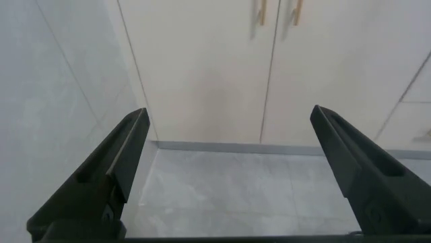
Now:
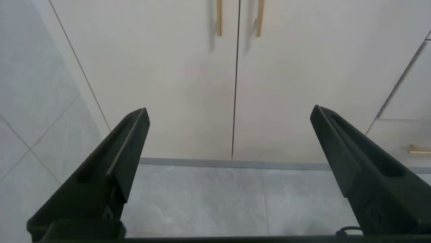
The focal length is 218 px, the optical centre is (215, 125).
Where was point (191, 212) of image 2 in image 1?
[222, 192]
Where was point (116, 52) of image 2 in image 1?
[166, 40]
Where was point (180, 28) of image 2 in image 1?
[226, 17]
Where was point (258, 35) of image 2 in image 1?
[295, 24]
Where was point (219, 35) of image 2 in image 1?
[261, 24]
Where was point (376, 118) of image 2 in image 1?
[399, 101]
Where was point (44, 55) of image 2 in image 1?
[106, 42]
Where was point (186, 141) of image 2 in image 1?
[219, 125]
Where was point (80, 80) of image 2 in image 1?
[130, 66]
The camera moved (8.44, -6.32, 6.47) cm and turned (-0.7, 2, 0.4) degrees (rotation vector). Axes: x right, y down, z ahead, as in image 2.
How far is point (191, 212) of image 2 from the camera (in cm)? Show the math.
In image 1: (222, 192)
Lens distortion: small
Without the rotation = (222, 192) rotated by (0.7, -2, -0.4) degrees = (215, 189)
Disparity in x = 215 - 191 = 24 px
Pixels from centre = 215 - 215 = 0 px
Depth = (focal length × move right - pixels from centre × move ahead) / disparity = (218 × 8.44 - 0 × 6.47) / 24 = (1839.92 - 0) / 24 = 1839.92 / 24 = 76.7 cm
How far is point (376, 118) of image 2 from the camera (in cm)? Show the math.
In image 1: (399, 101)
Lens distortion: too large to triangulate
Depth by eye ≈ 59.7 cm
